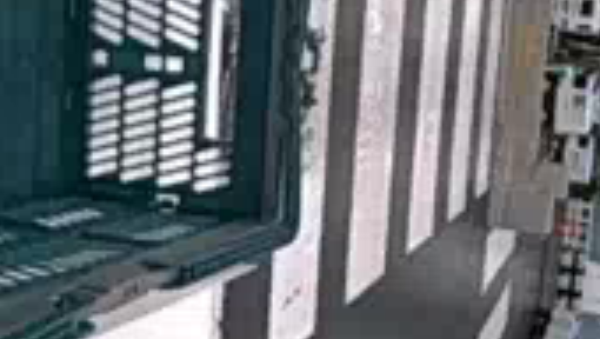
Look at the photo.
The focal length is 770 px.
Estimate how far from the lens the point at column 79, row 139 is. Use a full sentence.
The range from the camera to the point at column 79, row 139 is 1.8 feet.
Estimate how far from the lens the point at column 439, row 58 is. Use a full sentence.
The range from the camera to the point at column 439, row 58 is 14.2 feet.
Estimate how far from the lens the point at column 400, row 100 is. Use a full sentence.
The range from the camera to the point at column 400, row 100 is 12.4 feet.
